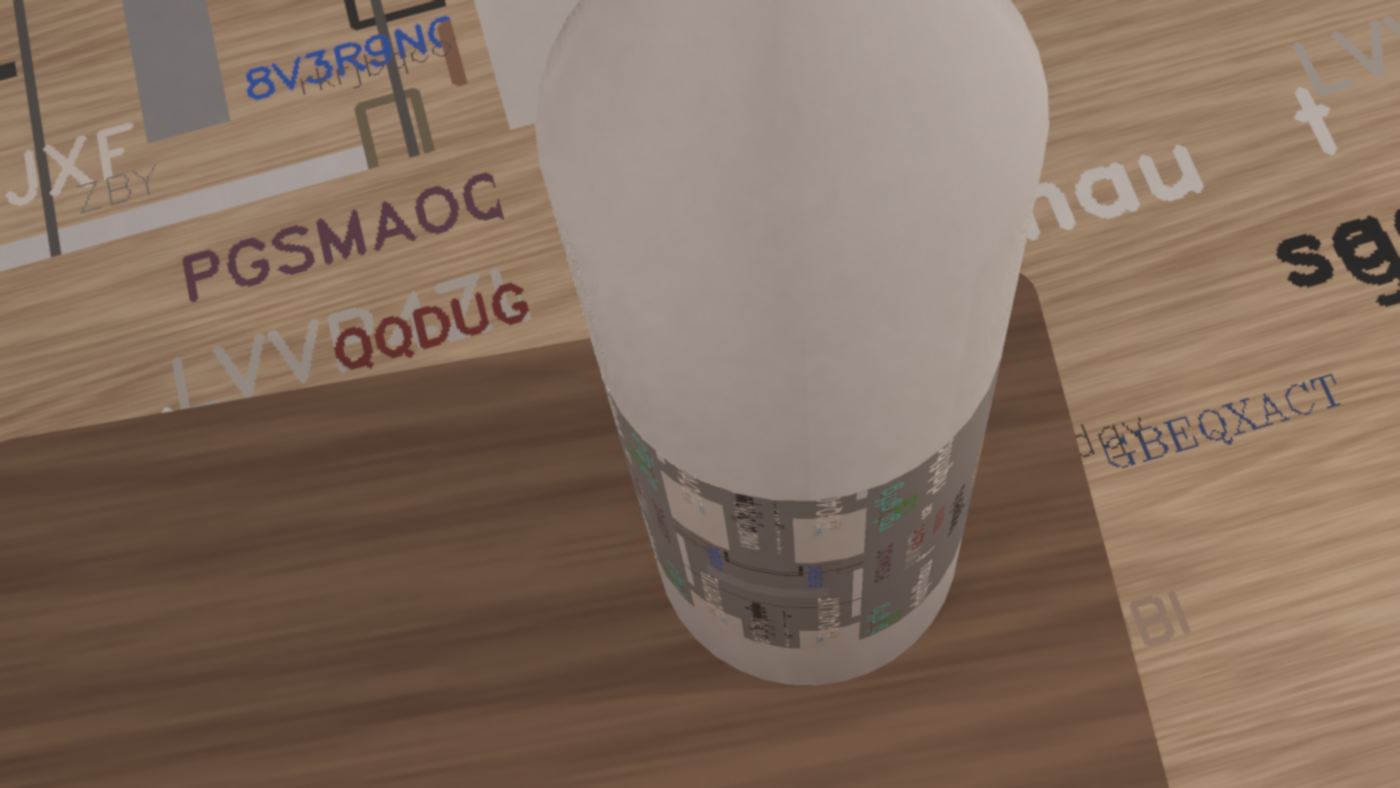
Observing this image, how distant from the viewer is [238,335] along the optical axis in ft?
1.822

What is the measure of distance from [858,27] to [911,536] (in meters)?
0.171

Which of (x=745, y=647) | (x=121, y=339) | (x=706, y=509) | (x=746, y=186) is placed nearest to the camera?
(x=746, y=186)

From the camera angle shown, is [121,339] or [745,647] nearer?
[745,647]

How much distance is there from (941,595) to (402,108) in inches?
9.57

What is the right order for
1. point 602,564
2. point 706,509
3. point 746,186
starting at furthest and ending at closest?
point 602,564 > point 706,509 > point 746,186

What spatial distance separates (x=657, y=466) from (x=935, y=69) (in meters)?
0.132

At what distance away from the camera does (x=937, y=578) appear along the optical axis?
0.459 m

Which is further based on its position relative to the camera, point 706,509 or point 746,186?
point 706,509

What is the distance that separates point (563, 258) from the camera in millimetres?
558

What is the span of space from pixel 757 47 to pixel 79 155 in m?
0.397

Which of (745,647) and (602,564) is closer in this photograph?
(745,647)

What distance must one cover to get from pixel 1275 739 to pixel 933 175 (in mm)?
275

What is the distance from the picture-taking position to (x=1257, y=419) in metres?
0.522

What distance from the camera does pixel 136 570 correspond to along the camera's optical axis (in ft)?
1.726

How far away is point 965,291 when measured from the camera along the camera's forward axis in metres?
0.293

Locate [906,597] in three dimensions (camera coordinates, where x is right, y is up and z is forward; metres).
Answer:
(0.052, -0.052, 0.447)

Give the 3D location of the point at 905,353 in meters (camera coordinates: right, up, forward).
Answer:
(0.035, 0.007, 0.301)

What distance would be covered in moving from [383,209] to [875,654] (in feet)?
0.713

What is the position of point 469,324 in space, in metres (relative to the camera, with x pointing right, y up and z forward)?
(-0.072, 0.022, 0.551)

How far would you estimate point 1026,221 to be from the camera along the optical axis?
30.4 cm

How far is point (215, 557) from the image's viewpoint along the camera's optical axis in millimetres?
526

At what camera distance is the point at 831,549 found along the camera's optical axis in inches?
15.23
